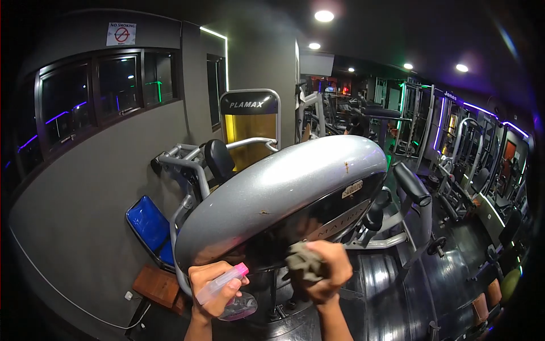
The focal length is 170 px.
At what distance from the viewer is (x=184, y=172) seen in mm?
1224

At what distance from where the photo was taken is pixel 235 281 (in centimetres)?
19.3

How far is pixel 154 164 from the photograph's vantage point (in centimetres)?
132.1

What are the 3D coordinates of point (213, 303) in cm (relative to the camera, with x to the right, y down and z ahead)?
(-7.7, 16.9, 17.3)

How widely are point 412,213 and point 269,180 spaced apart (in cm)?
182.5

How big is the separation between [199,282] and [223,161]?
1072mm

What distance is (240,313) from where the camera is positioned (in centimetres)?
24.5

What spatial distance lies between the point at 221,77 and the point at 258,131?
5.376 ft

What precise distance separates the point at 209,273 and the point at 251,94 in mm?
1603

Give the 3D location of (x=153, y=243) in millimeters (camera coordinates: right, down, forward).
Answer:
(-1076, 625, 1222)

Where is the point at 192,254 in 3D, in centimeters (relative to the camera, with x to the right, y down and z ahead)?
(-13.1, 13.0, 24.2)

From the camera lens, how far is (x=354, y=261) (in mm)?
1437

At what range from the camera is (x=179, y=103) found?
60.08 inches

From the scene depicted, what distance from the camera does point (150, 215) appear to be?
123.1 cm

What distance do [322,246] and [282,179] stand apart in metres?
0.120

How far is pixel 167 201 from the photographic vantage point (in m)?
1.459

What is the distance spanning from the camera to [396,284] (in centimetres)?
117.3
